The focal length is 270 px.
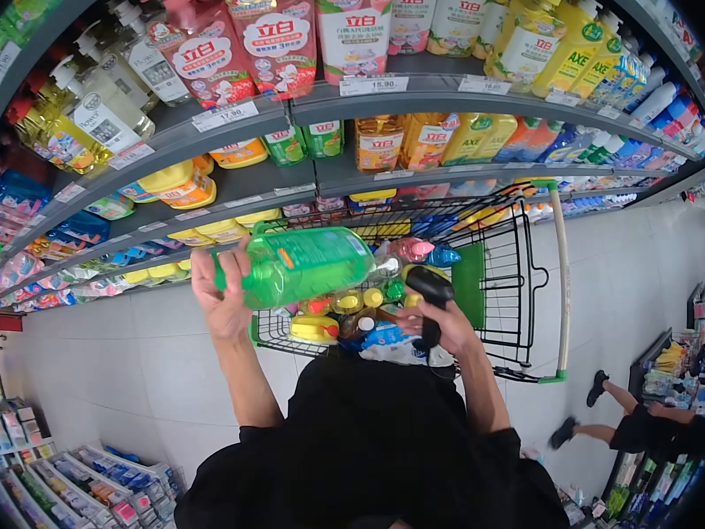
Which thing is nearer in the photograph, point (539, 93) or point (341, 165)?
point (539, 93)

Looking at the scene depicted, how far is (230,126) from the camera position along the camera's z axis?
0.35 metres

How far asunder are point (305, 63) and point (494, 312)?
161.9 centimetres

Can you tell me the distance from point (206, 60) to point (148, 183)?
1.320ft

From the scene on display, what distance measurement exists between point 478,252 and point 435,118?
0.43 metres

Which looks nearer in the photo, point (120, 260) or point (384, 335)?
point (384, 335)

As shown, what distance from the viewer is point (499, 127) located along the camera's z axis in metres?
0.49

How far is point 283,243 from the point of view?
13.10 inches

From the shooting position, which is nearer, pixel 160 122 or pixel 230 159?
pixel 160 122

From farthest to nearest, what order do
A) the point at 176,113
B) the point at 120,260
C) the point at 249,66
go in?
the point at 120,260 → the point at 176,113 → the point at 249,66

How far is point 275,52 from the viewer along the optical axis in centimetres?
24.6

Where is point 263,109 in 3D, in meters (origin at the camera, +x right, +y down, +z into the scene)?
(-0.128, -0.225, 0.334)

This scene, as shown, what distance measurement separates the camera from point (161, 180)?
480 mm

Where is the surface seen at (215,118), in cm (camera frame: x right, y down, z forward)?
(-19.7, -21.1, 31.4)

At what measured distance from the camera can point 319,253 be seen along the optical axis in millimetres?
357

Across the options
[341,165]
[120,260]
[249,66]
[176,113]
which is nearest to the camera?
[249,66]

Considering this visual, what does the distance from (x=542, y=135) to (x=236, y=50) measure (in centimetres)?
72.9

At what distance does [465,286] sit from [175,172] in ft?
2.79

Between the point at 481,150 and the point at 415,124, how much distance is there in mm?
229

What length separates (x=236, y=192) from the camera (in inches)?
28.72

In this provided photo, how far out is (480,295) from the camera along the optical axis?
0.75 meters

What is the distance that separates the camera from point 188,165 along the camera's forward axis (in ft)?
1.62

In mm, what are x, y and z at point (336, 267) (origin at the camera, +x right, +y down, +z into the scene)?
(-24, 5, 415)
